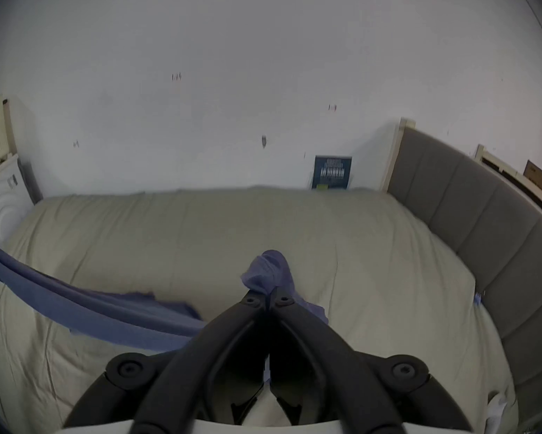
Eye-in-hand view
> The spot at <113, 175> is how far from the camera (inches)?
Approximately 30.5 inches.
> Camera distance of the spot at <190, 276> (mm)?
About 437 millimetres.
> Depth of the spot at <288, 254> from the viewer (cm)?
Close to 50.6 centimetres.
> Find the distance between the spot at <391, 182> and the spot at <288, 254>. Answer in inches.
Around 24.3 inches.
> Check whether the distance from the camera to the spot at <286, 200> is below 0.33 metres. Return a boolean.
False
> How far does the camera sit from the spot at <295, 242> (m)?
Around 0.542 metres.
